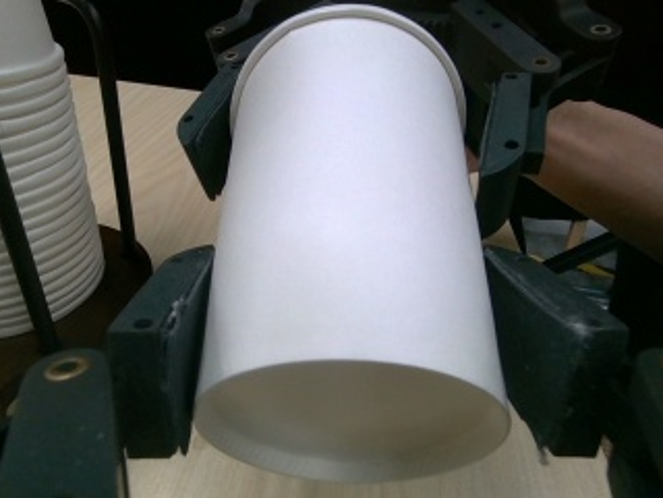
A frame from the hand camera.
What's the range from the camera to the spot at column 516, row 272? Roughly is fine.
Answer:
8 cm
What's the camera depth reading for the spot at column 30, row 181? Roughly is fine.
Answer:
15 cm
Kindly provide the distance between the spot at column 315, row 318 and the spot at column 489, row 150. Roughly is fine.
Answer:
6 cm
